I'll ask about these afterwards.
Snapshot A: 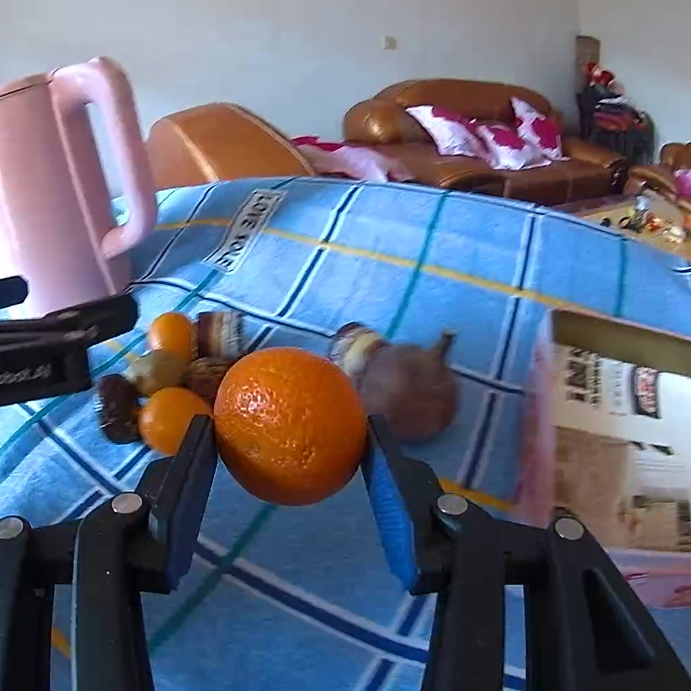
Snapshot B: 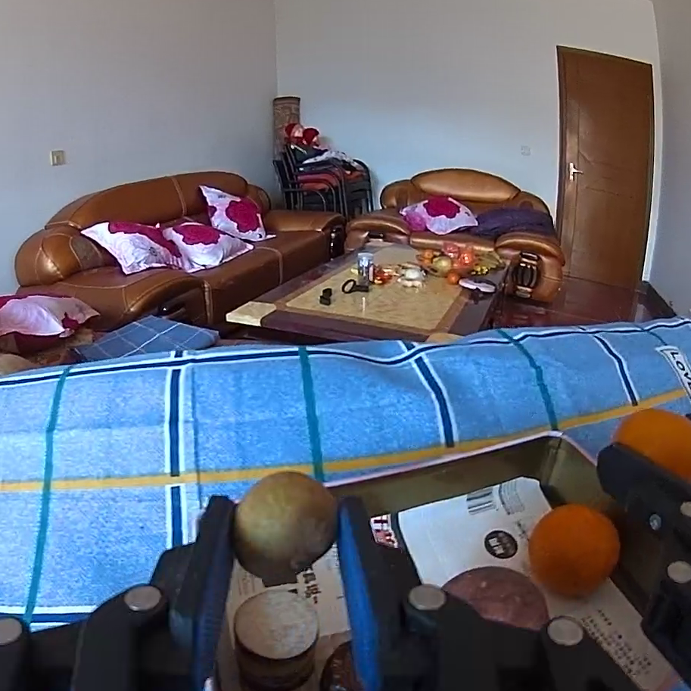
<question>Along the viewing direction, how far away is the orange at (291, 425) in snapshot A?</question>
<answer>Approximately 10.1 cm.</answer>
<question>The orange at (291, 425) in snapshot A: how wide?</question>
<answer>Just about 4.2 cm.</answer>
